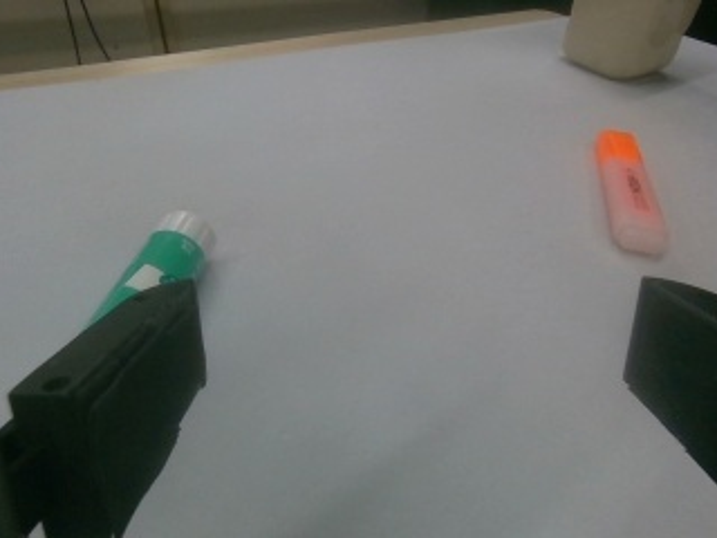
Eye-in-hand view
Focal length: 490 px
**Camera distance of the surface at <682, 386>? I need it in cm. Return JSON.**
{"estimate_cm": 7.6}

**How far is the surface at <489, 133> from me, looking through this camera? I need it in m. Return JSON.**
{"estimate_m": 0.335}

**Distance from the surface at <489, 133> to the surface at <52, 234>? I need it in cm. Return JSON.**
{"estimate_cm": 26.9}

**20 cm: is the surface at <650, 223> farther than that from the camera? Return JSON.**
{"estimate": true}

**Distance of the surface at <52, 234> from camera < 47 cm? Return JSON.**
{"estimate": true}

